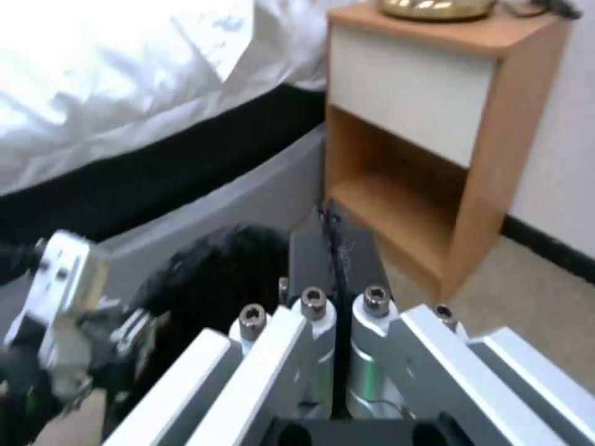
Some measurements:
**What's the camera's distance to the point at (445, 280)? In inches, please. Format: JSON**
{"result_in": 26}

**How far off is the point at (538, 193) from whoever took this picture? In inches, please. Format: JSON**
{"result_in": 30}

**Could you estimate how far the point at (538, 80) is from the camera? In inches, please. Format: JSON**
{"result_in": 24}

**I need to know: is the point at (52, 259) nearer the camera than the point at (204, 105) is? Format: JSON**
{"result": true}

